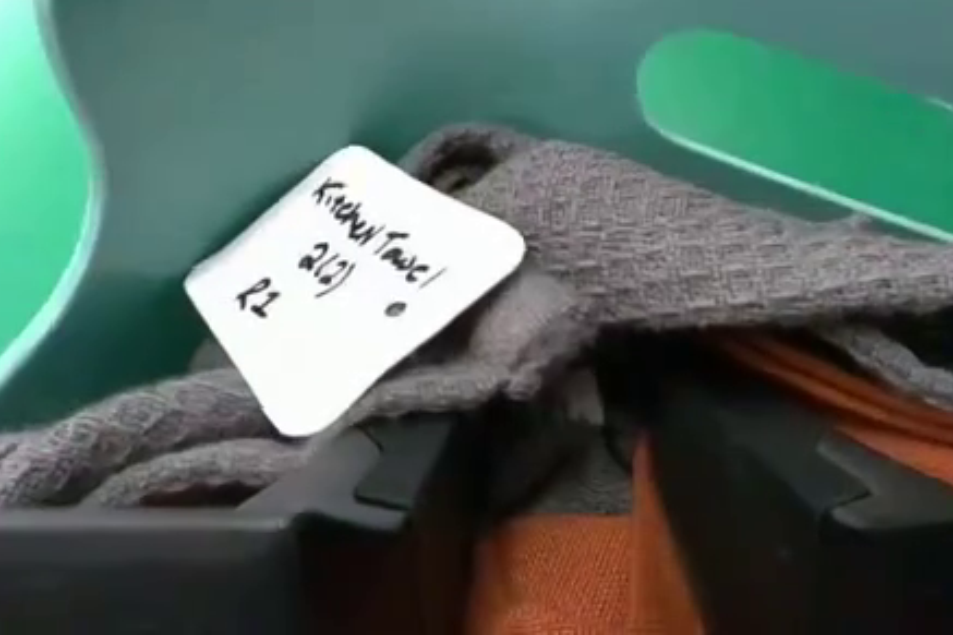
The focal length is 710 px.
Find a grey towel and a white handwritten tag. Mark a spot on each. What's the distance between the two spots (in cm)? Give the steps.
Grey towel: pixel (655, 256), depth ≈ 8.4 cm
White handwritten tag: pixel (404, 254), depth ≈ 8.7 cm
Difference across the image ≈ 3.0 cm
Depth difference = 8.7 − 8.4 = 0.3 cm
Total distance = √(difference across the image² + depth difference²) = √(3.0² + 0.3²) = 3.0 cm
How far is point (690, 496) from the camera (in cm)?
8.5
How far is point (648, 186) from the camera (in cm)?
9.0
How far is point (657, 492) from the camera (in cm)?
9.3
